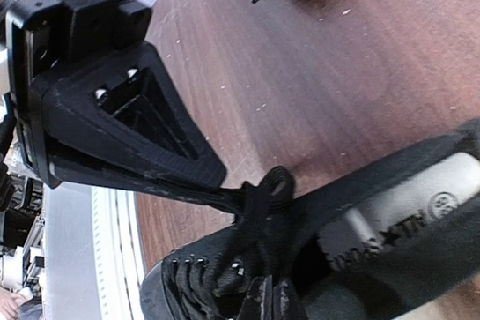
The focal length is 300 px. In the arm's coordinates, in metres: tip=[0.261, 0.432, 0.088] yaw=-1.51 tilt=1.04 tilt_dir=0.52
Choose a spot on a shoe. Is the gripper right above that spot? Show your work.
Shoe: pixel (344, 257)
Going straight down, the gripper lands at: (315, 283)
Error right in the picture ≈ 0.013 m
Error up in the picture ≈ 0.010 m
Picture right, in the arm's axes = (cos(yaw), sin(yaw)) = (cos(-1.51), sin(-1.51)) = (0.061, -0.998)
Picture up, in the arm's axes = (-sin(yaw), cos(yaw)) = (0.998, 0.061)
Move = error right * picture right + error up * picture up = 0.013 * (0.061, -0.998) + 0.010 * (0.998, 0.061) = (0.011, -0.012) m
Goal = tip + move = (0.261, 0.432) + (0.011, -0.012) = (0.272, 0.420) m
Distance to move = sqrt(0.011^2 + (-0.012)^2) = 0.016 m
Lined up (within 0.02 m)? 0.016 < 0.02, so yes
